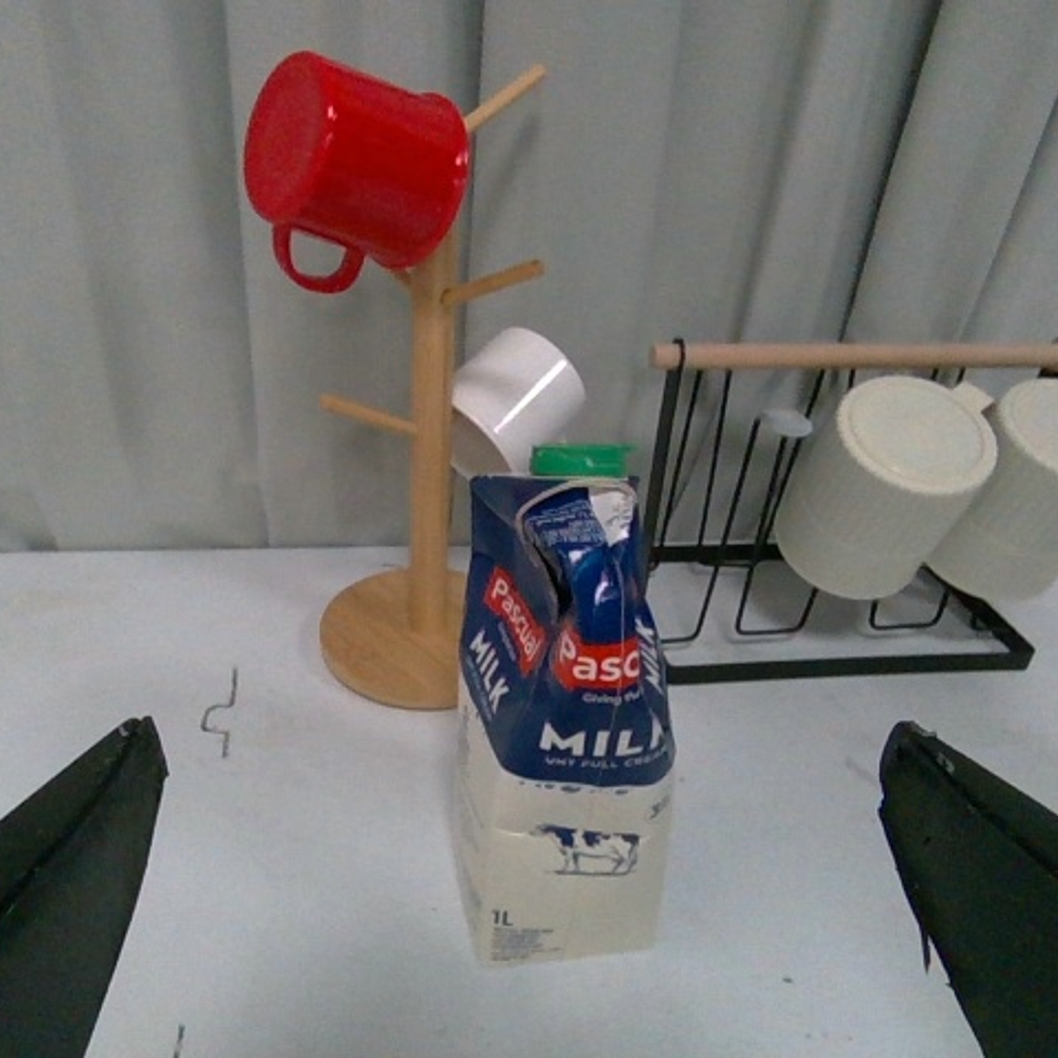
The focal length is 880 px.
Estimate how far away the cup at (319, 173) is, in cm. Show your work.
Physical size ≈ 8.9 cm
Opposite edges: (246, 149), (453, 219)
Apparent size = √((453 − 246)² + (219 − 149)²) = 219 px
Distance = focal length × physical size ÷ apparent size = 880 × 8.9 ÷ 219 = 35.8 cm
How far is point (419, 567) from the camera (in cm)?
48.6
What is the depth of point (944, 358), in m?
0.472
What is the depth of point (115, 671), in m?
0.498
